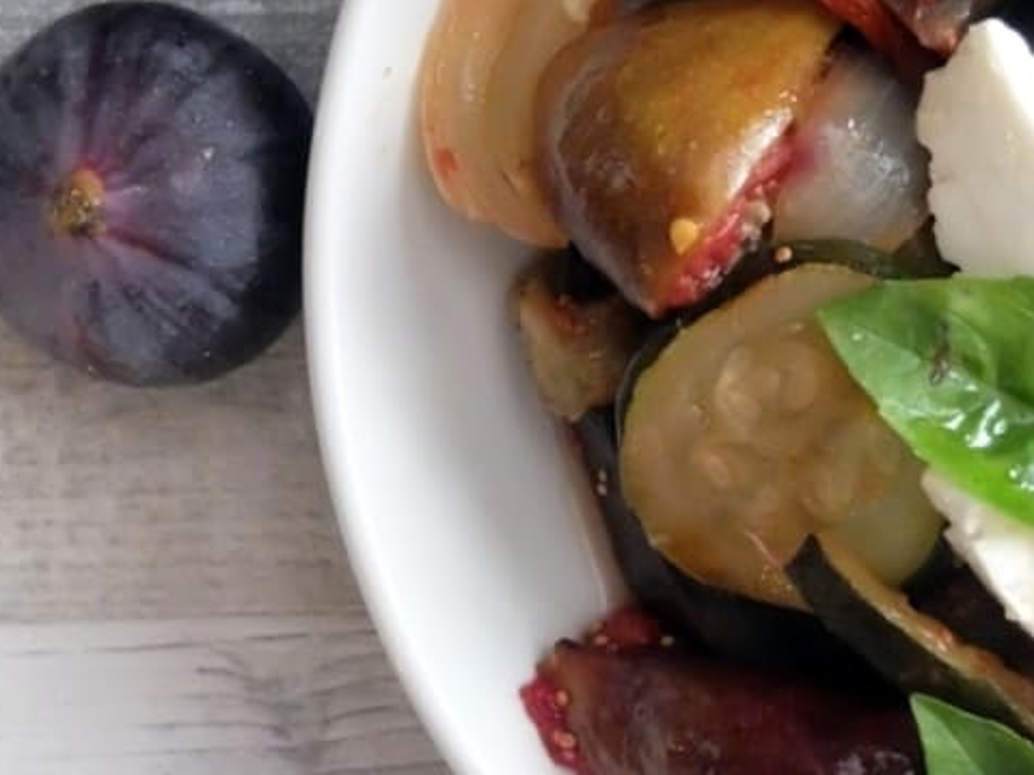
From this vantage point, how far off is the whole purple fig seen at (134, 193)? Reply in plain English. Answer: Roughly 44.2 centimetres.
From this vantage point, how far off is the white feta cheese cube seen at (1019, 173)? Reply in plain English. Answer: Roughly 41.1 centimetres.
From this vantage point, how far off is the spot at pixel (398, 46)? Reply in plain English. Answer: Roughly 43.8 centimetres.
From this vantage point, how far off is the zucchini slice seen at (767, 443)? Reply in plain English. Answer: Roughly 42.0 centimetres.
From this vantage point, how far off is the translucent onion seen at (510, 63)? Reply in plain English. Answer: Roughly 44.3 centimetres.
From this vantage point, how far off is the spot at pixel (860, 555)? Reply in plain English. Answer: Roughly 41.8 centimetres.
